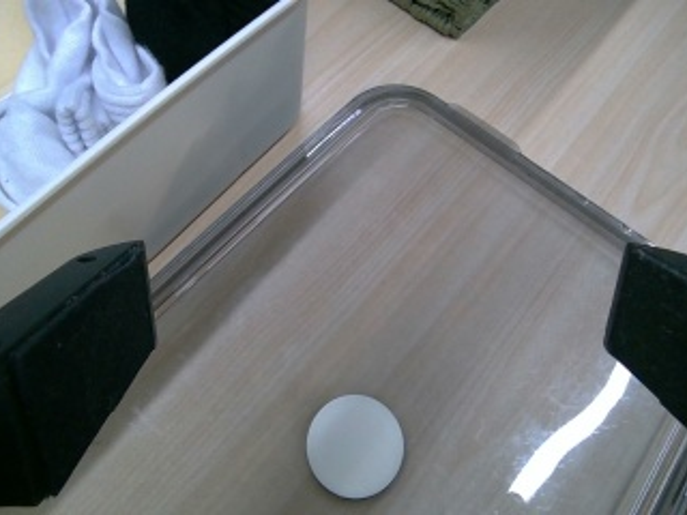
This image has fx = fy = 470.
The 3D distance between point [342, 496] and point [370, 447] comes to 2cm.
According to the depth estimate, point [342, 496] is 16cm from the camera.
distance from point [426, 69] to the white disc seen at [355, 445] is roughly 19cm
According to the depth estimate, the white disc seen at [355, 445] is 17cm from the camera.
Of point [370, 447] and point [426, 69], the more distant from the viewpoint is point [426, 69].
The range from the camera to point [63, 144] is 15cm.
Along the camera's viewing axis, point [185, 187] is 18cm out.
